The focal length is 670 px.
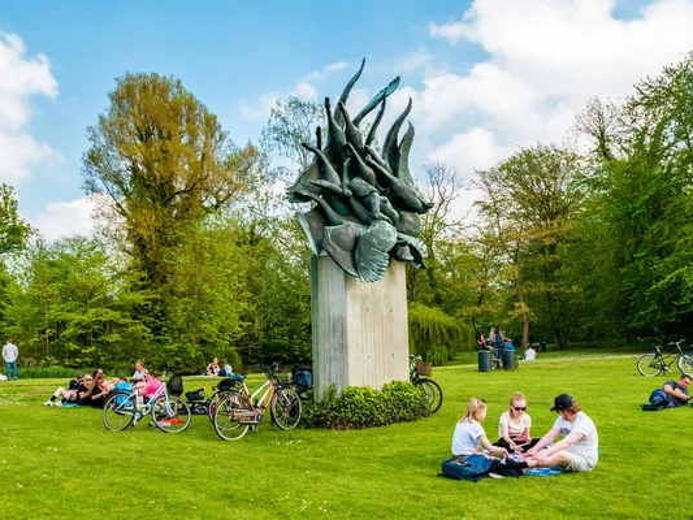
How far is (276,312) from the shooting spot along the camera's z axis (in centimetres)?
3804

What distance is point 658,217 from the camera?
37.8 meters

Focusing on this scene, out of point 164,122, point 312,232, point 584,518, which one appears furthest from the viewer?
point 164,122

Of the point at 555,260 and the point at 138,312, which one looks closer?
the point at 138,312

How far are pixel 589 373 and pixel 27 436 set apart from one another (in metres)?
18.0

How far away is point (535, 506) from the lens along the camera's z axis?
6963 mm

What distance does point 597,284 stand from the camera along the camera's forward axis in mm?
43360

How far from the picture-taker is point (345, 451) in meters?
10.3

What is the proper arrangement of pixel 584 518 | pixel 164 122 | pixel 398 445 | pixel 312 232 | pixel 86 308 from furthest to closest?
pixel 164 122 > pixel 86 308 > pixel 312 232 > pixel 398 445 > pixel 584 518

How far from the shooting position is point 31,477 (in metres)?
8.56

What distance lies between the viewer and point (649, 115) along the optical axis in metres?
40.0

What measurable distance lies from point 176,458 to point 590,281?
38.0 m

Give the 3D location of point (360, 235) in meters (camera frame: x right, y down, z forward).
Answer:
(0.28, -0.47, 13.07)

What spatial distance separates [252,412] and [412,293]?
3175cm

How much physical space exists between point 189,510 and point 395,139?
9892 millimetres

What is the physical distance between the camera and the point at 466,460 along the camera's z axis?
8.41m

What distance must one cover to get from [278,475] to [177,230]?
30.7 metres

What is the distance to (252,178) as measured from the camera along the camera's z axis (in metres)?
39.6

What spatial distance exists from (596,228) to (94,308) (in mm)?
31568

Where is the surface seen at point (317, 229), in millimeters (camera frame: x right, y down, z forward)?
(-576, -615, 13399)

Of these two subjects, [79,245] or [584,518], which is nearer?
[584,518]

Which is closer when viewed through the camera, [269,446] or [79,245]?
[269,446]

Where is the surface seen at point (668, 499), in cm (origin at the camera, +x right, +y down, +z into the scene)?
(344, 256, 711)
